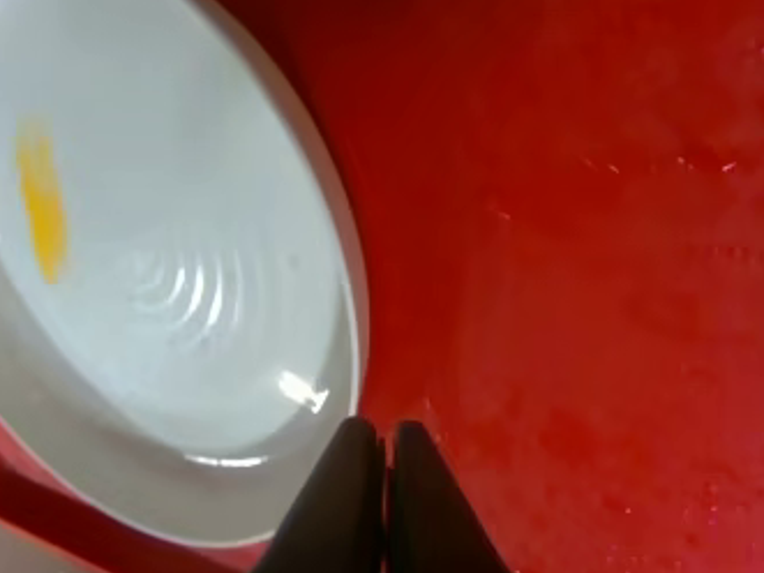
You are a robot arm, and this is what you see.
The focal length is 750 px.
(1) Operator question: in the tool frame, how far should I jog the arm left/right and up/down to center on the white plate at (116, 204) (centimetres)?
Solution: Left: 8.0cm / down: 2.9cm
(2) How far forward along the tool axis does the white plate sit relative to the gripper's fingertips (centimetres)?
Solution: 13.0cm
